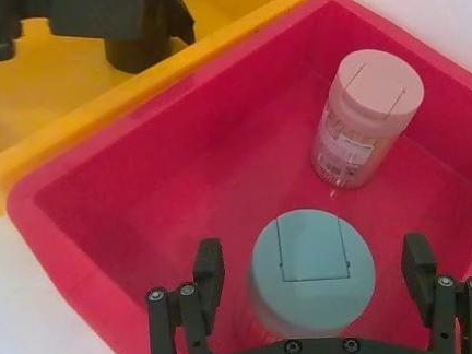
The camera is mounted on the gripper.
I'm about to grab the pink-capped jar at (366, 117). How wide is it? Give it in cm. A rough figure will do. Looks like 4 cm.
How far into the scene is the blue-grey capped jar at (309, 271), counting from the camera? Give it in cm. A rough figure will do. It's roughly 16 cm from the lens.
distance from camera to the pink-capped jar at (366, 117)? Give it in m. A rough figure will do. Depth: 0.23 m.
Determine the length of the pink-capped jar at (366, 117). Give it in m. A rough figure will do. That's around 0.09 m.
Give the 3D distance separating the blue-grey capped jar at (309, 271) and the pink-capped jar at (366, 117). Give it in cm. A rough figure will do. Around 10 cm, point to point.
